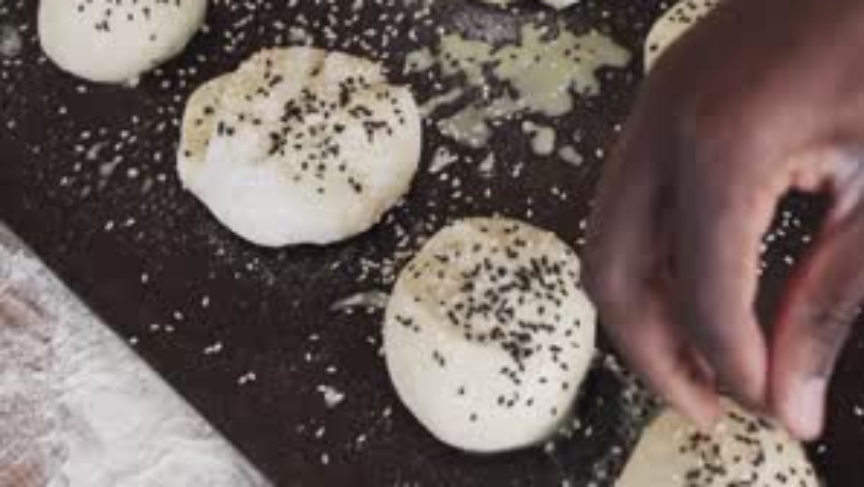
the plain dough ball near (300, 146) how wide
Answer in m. About 0.07 meters, judging by the image.
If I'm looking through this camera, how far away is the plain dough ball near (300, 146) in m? 0.68 meters or so.
